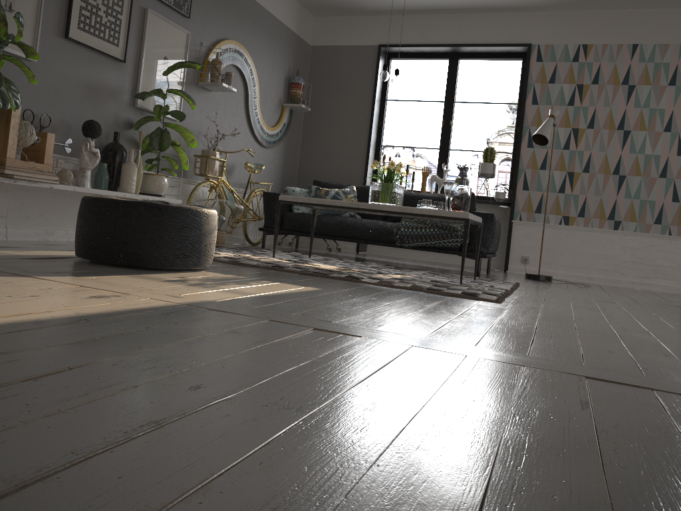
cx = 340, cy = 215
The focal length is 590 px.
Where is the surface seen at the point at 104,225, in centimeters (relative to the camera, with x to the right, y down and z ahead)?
(-116, 5, 290)

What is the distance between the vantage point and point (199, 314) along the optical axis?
6.12ft

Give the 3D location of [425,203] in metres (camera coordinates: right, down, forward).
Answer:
(0.64, -0.09, 4.43)

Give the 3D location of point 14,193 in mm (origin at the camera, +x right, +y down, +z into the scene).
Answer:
(-2094, -137, 3785)

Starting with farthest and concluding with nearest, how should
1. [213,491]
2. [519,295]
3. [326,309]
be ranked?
[519,295]
[326,309]
[213,491]

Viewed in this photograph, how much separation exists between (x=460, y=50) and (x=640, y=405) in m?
6.34

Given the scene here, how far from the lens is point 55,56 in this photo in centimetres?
398

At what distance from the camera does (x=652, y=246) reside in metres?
6.20

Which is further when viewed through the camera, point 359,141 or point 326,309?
point 359,141

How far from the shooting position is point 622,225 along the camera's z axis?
6310 millimetres

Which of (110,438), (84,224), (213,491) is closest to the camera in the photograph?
(213,491)

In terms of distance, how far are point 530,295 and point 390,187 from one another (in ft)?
4.15

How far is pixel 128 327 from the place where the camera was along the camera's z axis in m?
1.56

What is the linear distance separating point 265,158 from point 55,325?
17.9 feet

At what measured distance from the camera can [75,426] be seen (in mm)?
851

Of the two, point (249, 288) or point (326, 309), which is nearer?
point (326, 309)

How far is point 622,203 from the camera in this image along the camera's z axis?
6.32m

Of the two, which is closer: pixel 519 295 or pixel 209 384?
pixel 209 384

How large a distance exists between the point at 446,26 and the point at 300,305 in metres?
5.65

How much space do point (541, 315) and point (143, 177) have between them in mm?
3210

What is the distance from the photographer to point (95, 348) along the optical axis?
4.26 feet

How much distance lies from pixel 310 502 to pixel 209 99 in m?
5.35

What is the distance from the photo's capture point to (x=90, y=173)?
4.13 m
